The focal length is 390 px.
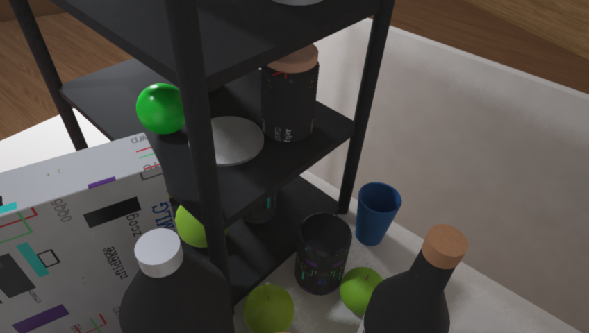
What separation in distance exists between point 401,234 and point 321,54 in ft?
1.69

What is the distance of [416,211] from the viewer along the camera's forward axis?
1.05m

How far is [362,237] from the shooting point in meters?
0.64

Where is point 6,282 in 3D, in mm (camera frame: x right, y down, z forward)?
(-252, 101, 342)

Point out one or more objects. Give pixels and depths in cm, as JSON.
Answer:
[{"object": "can", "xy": [321, 252], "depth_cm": 50.9}, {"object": "coaster", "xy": [235, 140], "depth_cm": 52.5}, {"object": "ball", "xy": [160, 109], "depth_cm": 48.6}, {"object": "jar", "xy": [289, 95], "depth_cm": 47.3}]

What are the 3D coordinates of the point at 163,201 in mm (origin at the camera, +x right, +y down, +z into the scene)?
(-127, 34, 379)

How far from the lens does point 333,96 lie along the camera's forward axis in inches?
40.23

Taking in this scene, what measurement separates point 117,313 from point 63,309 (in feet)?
0.21

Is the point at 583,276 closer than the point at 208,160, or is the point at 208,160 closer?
the point at 208,160

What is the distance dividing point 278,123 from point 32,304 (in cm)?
32.6

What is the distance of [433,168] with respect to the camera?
93.7cm

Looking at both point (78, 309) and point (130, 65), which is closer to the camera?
point (78, 309)

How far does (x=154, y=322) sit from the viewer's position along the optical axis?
0.28 metres

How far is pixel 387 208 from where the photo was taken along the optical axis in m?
0.64

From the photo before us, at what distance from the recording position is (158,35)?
35.2 centimetres

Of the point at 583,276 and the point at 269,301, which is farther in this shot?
the point at 583,276

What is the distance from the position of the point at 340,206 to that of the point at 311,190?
6.5 centimetres

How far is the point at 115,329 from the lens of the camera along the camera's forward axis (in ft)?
1.54
